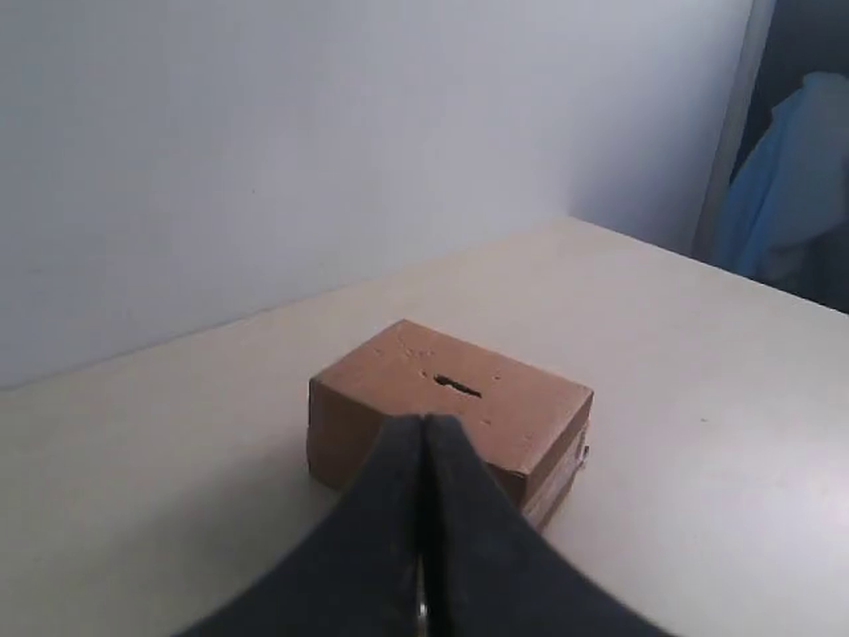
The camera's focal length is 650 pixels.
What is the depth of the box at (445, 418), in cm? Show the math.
Physical size ≈ 23.1 cm
Edges: (309, 392), (584, 445)
Size in the image = sqrt((584 - 309)^2 + (445 - 392)^2) = 280 px
Depth = focal length * physical size / size in the image = 650 * 23.1 / 280 = 53.6 cm
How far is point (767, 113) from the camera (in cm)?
185.8
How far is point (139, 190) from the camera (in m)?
0.671
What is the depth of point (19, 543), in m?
0.498
